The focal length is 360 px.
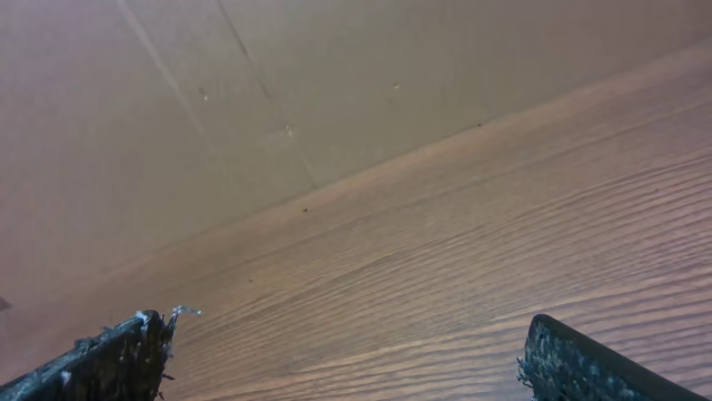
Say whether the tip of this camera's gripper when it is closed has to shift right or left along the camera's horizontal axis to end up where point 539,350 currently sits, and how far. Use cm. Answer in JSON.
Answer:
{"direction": "right", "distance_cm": 4.6}

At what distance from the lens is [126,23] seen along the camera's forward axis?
0.548m

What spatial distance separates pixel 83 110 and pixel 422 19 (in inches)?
22.89

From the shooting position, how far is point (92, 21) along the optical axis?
54.8 cm

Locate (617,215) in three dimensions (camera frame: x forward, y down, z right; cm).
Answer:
(31.3, 1.5, 23.2)

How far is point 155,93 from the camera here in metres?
0.595

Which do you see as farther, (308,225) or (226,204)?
(226,204)

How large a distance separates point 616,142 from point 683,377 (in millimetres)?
279

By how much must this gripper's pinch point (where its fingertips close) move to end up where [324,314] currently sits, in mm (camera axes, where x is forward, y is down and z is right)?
(276, 84, -29)

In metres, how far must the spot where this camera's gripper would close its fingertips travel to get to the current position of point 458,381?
0.199

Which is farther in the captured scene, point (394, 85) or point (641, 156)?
point (394, 85)

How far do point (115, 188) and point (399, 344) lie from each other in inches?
25.22

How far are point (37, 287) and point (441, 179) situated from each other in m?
0.931

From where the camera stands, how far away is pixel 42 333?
2.102 ft

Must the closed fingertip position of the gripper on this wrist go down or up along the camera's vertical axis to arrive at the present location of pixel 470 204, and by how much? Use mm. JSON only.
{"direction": "up", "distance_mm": 28}

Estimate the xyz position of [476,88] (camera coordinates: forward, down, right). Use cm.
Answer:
(56.5, -17.3, 19.5)

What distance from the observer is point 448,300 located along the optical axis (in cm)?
31.7

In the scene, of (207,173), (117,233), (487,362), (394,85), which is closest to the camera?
(487,362)

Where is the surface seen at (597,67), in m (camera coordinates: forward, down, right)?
(0.541, -0.199, 0.371)

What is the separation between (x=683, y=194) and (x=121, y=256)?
90.6 centimetres

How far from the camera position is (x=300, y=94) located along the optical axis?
58.4 centimetres

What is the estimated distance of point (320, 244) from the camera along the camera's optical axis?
0.488 m

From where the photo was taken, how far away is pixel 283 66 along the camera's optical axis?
1.859 ft

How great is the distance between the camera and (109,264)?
2.535ft

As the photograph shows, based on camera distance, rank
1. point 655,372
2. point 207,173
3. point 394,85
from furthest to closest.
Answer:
1. point 207,173
2. point 394,85
3. point 655,372

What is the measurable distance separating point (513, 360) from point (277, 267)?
1.047 feet
